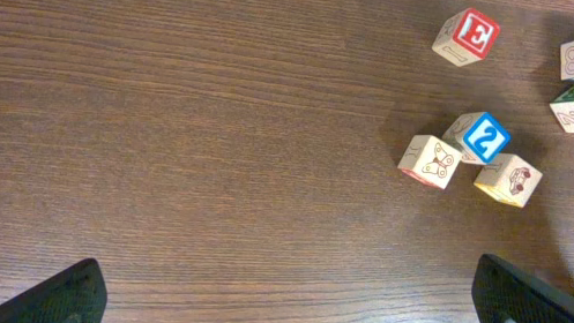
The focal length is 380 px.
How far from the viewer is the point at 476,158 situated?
0.934 feet

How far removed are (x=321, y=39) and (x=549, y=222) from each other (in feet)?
0.829

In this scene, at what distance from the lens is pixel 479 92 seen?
1.014 feet

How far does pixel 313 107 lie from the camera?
0.293 metres

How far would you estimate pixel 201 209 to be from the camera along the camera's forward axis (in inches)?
11.33

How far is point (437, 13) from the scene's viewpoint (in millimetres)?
301

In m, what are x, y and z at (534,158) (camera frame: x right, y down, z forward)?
(0.213, -0.003, 0.318)

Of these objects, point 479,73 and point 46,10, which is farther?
point 479,73

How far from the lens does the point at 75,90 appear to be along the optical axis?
0.896 feet

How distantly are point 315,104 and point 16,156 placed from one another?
0.223 meters

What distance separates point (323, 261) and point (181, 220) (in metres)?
0.115

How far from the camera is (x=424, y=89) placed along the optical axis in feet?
0.994

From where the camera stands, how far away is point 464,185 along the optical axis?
31.2 centimetres

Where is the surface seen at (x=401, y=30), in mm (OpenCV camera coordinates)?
(93, -107, 298)

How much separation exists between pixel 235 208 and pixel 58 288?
212 mm

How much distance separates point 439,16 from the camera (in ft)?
0.988

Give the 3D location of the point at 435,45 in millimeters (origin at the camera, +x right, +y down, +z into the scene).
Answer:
(120, -93, 295)

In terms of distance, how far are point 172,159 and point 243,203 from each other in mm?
63

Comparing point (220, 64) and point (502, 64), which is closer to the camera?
point (220, 64)

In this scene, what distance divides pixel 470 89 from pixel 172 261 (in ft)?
0.907
